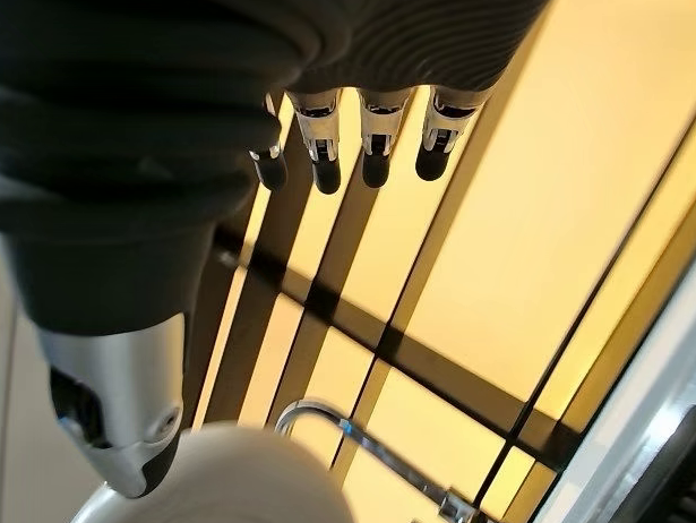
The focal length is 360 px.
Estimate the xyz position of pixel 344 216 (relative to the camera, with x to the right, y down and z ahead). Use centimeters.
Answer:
(-0.8, -9.4, 76.6)

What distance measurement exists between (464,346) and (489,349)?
4.3cm

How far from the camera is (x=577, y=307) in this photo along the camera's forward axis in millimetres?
599

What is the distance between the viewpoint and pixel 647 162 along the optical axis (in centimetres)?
55.5

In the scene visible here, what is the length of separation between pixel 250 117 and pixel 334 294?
0.728m

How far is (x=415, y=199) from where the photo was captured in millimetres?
714

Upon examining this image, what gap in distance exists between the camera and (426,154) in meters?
0.160

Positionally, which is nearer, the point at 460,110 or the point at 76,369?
the point at 76,369

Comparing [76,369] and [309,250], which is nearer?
[76,369]

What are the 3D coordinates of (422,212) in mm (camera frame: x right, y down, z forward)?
(143, -94, 708)

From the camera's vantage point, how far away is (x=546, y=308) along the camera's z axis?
2.035 feet

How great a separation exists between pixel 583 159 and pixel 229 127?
0.674m

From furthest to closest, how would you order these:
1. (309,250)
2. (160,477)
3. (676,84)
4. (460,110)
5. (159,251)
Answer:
(309,250) → (676,84) → (460,110) → (160,477) → (159,251)

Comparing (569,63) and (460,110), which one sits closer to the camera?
(460,110)

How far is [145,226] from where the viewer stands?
59 mm

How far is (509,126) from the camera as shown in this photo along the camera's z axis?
644 mm

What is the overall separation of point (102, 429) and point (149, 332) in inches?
0.94

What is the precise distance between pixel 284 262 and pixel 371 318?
0.764 ft

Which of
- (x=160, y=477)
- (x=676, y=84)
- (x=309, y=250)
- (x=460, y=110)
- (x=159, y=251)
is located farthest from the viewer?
(x=309, y=250)

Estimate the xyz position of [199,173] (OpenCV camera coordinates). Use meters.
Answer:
(-0.026, -0.015, 0.062)

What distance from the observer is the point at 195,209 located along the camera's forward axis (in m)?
0.063

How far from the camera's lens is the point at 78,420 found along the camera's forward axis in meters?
0.069

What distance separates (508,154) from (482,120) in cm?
7.6
